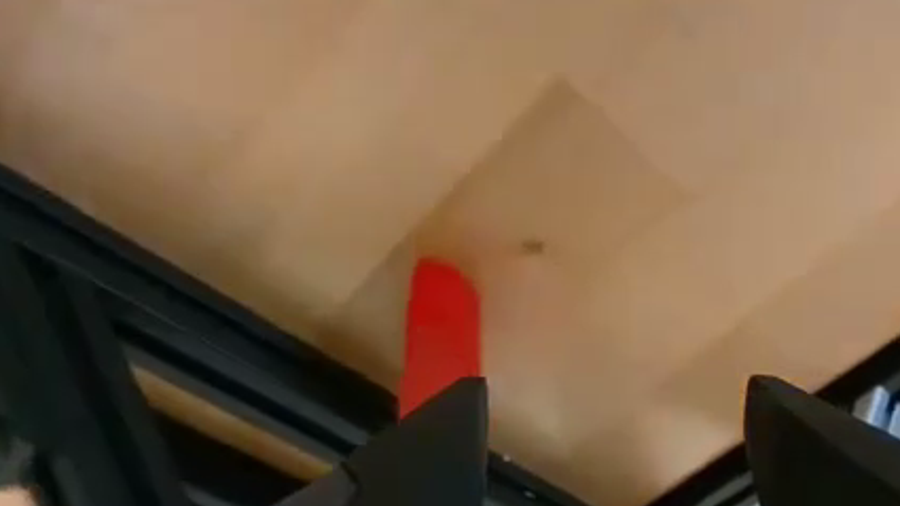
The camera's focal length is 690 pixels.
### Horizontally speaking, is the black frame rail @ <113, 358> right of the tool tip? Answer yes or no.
no

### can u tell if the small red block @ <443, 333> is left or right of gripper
left

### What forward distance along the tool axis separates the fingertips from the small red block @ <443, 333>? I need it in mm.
74

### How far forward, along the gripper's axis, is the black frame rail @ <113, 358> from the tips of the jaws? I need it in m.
0.050

